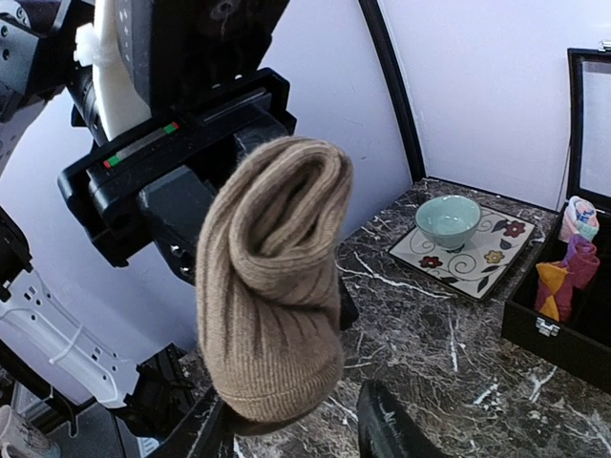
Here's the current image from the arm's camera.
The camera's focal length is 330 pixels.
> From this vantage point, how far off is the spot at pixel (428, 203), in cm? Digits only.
56.6
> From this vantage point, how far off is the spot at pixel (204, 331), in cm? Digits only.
7.4
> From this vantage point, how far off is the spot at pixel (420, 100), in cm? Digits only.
67.5
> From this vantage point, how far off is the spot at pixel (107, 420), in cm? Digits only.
48.1
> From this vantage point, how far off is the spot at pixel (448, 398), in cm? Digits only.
34.1
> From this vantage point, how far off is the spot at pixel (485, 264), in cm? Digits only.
47.3
